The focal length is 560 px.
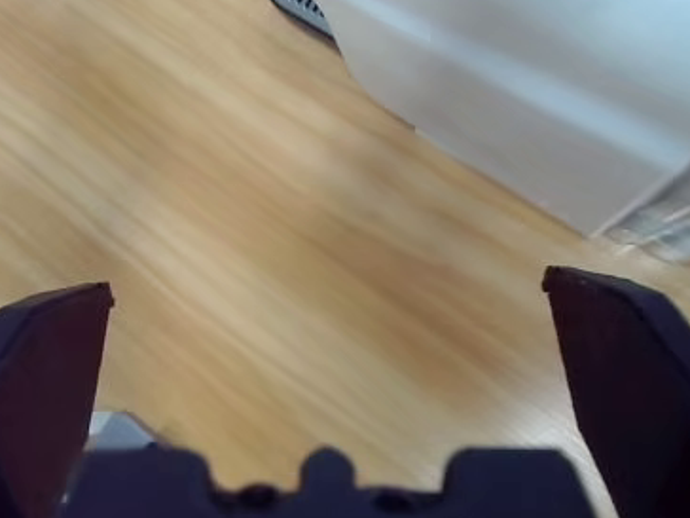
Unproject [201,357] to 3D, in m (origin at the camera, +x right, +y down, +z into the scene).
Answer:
(-0.099, 0.068, 0.382)

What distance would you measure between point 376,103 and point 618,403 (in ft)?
1.004

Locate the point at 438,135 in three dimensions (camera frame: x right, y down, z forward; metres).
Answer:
(0.055, -0.072, 0.343)

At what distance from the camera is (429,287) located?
355 mm

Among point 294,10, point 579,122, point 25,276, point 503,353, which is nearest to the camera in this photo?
point 579,122

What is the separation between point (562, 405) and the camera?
0.331 meters

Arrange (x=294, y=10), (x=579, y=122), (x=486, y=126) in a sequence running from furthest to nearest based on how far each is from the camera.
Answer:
1. (x=294, y=10)
2. (x=486, y=126)
3. (x=579, y=122)

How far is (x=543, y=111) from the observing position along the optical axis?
22.0 cm

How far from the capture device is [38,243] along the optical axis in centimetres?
42.0

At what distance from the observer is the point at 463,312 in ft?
1.144

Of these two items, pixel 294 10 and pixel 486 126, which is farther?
pixel 294 10

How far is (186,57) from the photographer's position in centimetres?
40.8

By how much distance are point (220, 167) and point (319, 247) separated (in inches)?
3.57

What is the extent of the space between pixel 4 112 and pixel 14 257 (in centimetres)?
11.2

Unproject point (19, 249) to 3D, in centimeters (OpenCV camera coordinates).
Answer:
(-24.8, -0.7, 42.4)

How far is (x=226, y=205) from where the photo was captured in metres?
0.390

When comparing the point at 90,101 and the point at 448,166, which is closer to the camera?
the point at 448,166

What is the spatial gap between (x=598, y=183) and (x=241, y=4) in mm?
274

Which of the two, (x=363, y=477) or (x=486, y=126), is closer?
(x=486, y=126)

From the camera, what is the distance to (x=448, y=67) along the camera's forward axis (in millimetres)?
242

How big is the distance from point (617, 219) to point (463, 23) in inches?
5.10

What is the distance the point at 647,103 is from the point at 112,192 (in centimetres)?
34.8

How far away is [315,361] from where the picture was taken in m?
0.365
